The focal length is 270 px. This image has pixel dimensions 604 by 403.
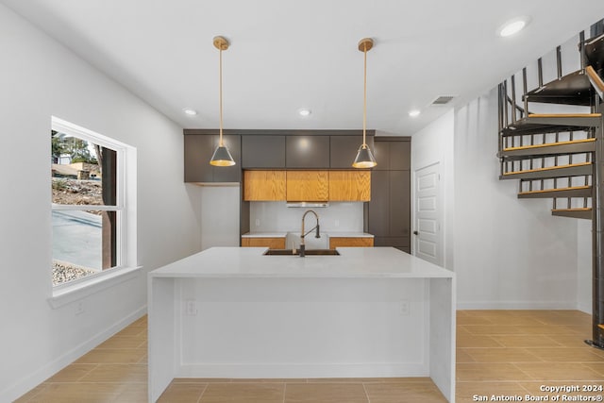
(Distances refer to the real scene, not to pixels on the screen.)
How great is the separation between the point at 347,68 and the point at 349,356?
2389mm

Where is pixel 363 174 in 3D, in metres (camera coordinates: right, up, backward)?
(1.03, 0.46, -4.53)

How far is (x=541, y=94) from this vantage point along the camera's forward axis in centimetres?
254

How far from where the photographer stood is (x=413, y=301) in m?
2.07

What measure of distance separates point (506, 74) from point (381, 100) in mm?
1166

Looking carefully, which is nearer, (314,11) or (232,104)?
(314,11)

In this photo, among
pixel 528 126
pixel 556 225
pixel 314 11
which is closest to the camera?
pixel 314 11

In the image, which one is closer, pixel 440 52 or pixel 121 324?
pixel 440 52

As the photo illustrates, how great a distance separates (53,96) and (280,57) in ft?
5.79

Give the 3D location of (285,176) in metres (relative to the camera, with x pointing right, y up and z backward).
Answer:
(-0.27, 0.42, -4.46)

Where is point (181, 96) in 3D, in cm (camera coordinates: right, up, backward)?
(-135, 118, -306)

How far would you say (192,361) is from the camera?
2.05 meters

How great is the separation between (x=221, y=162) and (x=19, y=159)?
1307mm

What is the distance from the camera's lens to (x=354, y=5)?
5.54 ft

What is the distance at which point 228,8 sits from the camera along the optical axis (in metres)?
1.71

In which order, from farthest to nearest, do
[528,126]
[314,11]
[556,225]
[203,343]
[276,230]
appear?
[276,230], [556,225], [528,126], [203,343], [314,11]

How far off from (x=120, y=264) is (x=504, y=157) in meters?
4.51

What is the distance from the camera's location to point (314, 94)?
300 centimetres

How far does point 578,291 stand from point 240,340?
410cm

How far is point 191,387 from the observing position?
1922mm

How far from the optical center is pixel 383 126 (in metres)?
4.18

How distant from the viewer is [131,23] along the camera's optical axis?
185cm

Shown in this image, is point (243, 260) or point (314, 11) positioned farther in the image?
point (243, 260)
